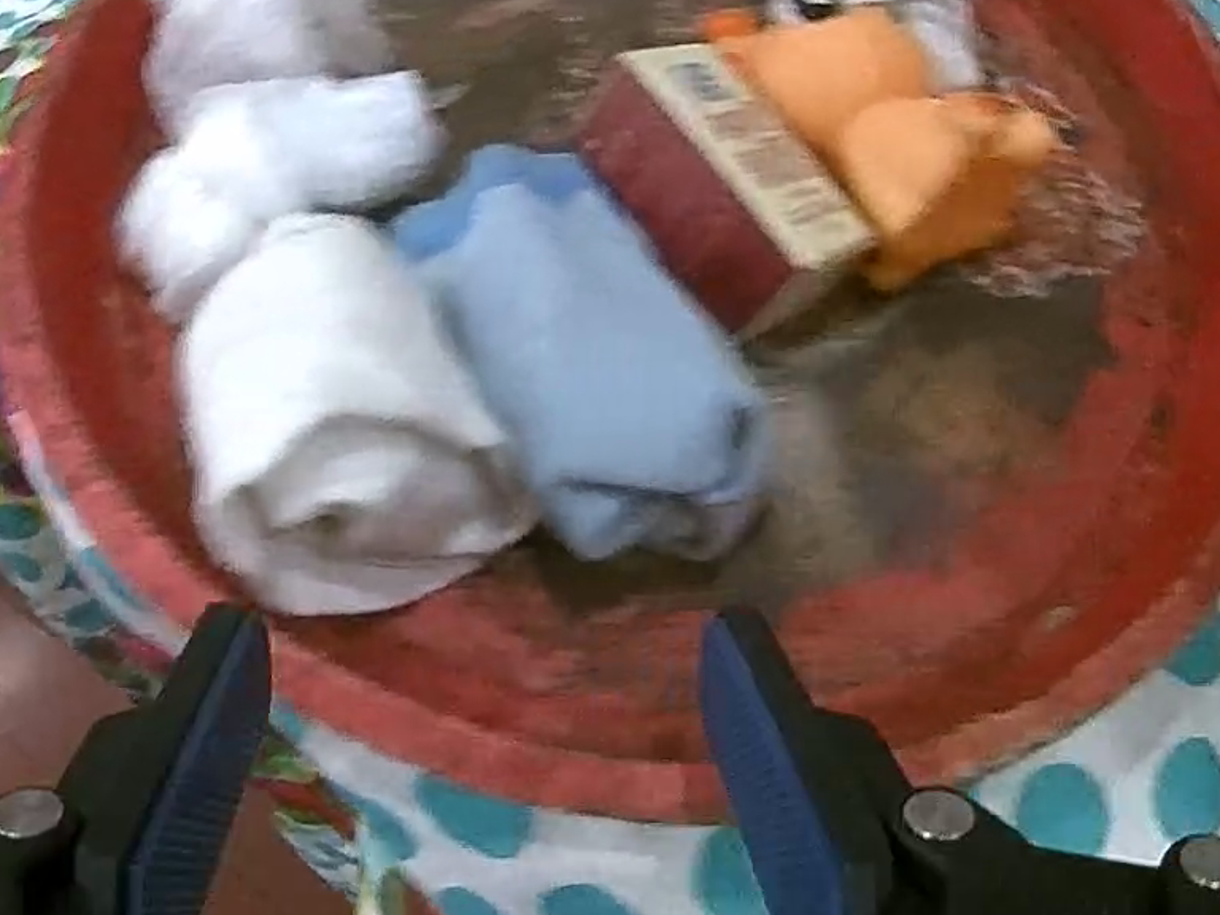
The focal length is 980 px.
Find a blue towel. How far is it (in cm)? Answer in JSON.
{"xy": [625, 401], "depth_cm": 15.6}
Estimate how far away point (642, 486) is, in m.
0.150
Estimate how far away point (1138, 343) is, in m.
0.202
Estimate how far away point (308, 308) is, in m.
0.163
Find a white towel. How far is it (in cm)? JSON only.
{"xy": [351, 466], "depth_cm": 15.2}
